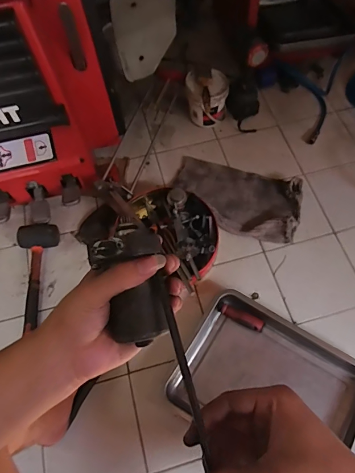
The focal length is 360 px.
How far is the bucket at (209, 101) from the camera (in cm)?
108.1
